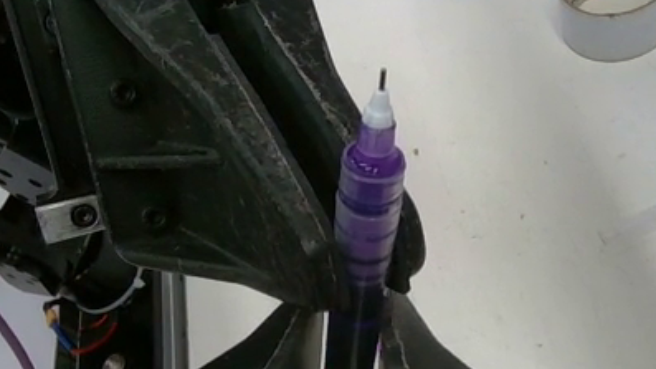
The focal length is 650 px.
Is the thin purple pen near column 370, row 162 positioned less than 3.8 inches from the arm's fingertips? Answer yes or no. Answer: yes
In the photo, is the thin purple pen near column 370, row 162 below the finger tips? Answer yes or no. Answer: no
